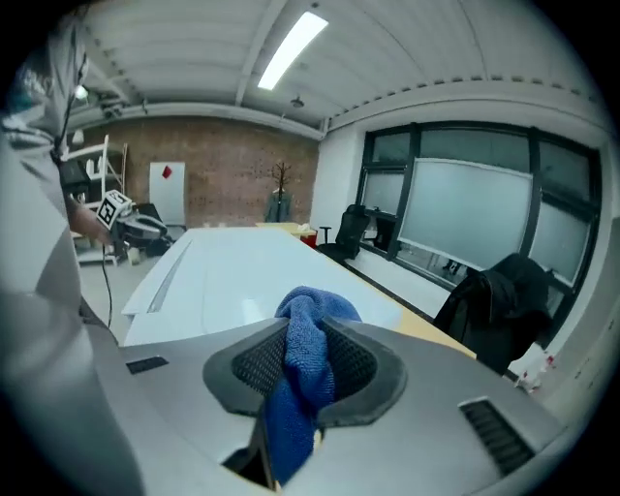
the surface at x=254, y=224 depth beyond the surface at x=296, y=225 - 1.0 m.
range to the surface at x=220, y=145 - 2.2 m.
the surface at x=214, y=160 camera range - 2.2 m.
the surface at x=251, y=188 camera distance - 2.8 m.
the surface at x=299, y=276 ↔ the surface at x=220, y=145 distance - 3.2 m.
